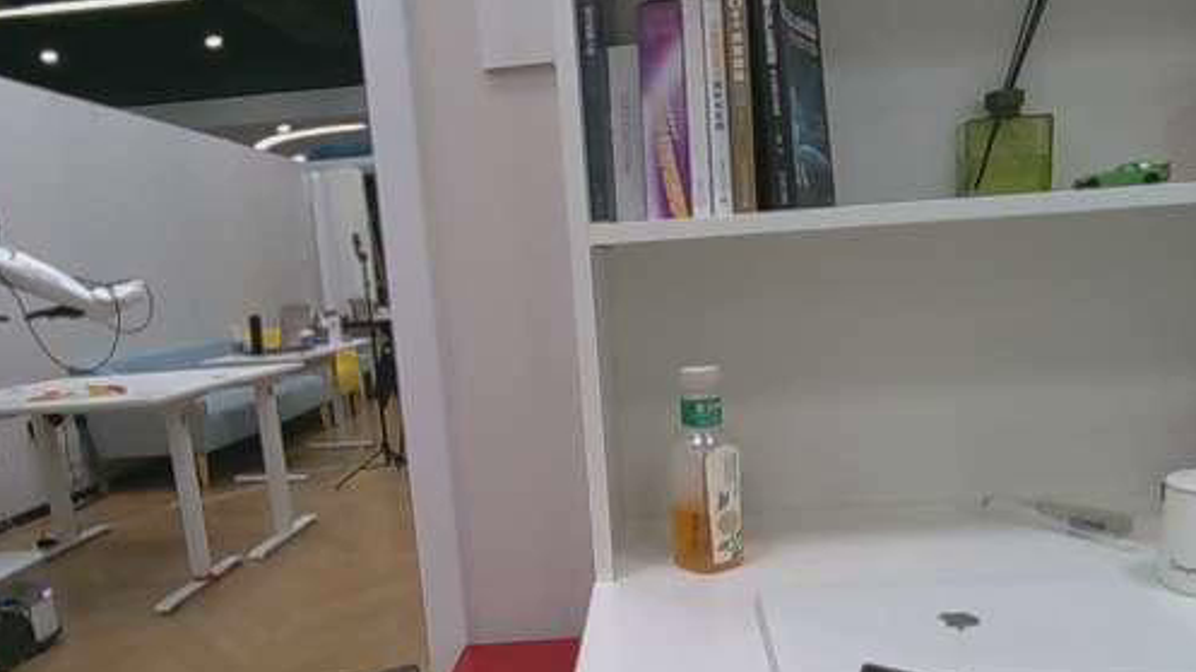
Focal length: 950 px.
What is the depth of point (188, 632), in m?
3.036
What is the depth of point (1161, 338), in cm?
108.1
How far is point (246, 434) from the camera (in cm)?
531.8
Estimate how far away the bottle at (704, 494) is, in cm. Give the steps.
Physical size ≈ 20.7 cm
Edge pixels: (699, 366), (708, 571)
Apparent size = sqrt((708 - 699)^2 + (571 - 366)^2) = 205 px
Depth = focal length * physical size / apparent size = 950 * 20.7 / 205 = 95.9 cm
